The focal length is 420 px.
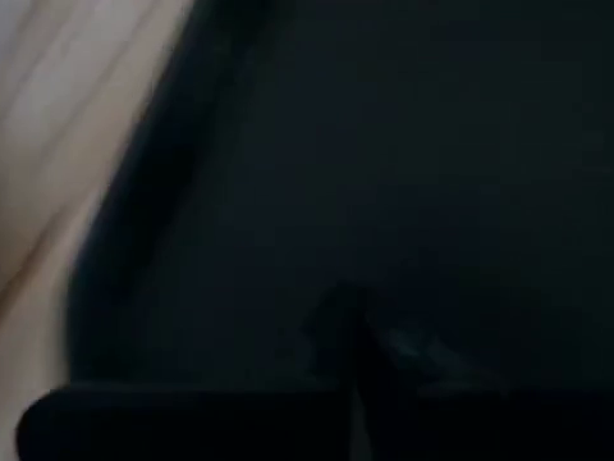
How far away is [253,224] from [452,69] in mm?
88

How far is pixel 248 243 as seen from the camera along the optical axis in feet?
0.514

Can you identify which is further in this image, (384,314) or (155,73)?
(155,73)

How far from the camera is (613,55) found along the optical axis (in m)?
0.124

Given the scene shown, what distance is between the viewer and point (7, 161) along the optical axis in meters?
0.197

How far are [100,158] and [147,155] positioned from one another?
25 mm

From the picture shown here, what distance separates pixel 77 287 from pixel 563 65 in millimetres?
202

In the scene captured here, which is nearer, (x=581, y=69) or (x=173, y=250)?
(x=581, y=69)

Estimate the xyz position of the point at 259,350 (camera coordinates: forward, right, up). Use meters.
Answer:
(0.152, -0.018, -0.044)

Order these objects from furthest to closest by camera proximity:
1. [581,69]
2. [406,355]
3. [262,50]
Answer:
[262,50] > [581,69] > [406,355]

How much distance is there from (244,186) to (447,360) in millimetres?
110

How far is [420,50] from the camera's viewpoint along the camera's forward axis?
14.2 centimetres

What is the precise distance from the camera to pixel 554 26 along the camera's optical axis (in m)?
0.129

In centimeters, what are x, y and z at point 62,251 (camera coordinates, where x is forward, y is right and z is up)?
(18.4, -10.8, -0.9)

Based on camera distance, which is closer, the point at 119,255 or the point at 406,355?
the point at 406,355

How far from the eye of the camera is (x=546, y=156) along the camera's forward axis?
12.7cm

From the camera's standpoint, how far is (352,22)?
150 mm

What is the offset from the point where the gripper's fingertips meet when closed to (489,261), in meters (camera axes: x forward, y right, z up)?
(0.022, 0.045, 0.010)

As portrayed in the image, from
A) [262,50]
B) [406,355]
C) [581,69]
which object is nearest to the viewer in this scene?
[406,355]

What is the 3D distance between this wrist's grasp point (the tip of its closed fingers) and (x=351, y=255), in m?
0.037

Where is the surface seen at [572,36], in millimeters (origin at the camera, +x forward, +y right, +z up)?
(127, 84, 61)

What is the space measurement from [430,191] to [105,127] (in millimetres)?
139

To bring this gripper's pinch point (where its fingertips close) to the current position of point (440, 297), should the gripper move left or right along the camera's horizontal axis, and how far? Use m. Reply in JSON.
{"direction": "right", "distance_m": 0.030}

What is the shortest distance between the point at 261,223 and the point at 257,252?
0.036 ft

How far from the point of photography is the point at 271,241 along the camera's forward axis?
154mm

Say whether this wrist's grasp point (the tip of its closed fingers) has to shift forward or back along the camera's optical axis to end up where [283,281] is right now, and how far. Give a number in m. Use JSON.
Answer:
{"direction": "forward", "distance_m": 0.042}

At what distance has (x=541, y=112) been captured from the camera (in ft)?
0.423
